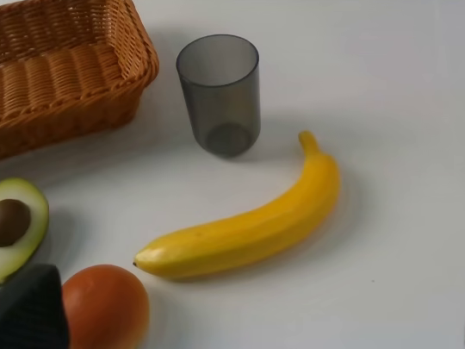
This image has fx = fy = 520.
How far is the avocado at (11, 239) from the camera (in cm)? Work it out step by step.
Physical size ≈ 8.0 cm
Endpoints: (11, 179), (11, 274)
Size in pixels = 274 - 179 = 95 px
Depth = focal length · physical size / size in pixels = 520 · 8.0 / 95 = 43.8 cm
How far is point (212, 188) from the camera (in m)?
0.466
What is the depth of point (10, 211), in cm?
40.8
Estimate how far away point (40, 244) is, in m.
0.438
